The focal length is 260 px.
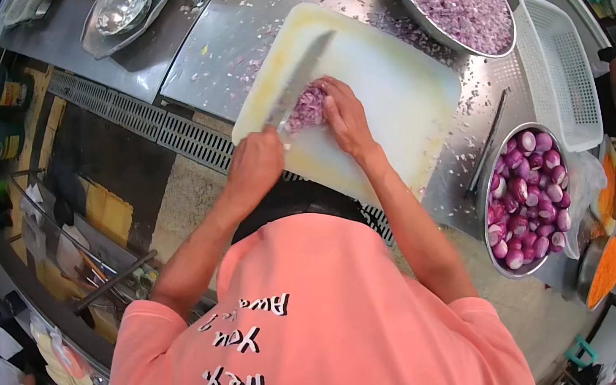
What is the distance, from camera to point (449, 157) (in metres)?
0.509

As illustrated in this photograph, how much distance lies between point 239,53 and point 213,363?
0.532m

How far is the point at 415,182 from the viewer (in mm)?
487

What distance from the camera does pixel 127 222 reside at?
1455 mm

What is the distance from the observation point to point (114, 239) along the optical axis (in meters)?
1.484

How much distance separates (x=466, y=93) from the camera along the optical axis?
49.6 cm

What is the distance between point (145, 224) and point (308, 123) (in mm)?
1489

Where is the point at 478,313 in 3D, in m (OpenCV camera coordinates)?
(0.201, 0.139, 0.231)

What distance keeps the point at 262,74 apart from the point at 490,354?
54.3 centimetres

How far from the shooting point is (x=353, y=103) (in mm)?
411

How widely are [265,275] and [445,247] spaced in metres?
0.270

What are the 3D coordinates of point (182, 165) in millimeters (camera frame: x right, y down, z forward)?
(-742, -168, 1410)

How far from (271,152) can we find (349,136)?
0.422 ft

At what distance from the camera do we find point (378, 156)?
1.361 ft

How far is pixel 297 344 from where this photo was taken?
0.175m

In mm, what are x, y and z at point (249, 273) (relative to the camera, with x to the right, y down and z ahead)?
(-67, 92, 282)

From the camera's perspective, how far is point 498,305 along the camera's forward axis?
1.891 meters

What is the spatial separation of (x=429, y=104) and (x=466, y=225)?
1.014 feet
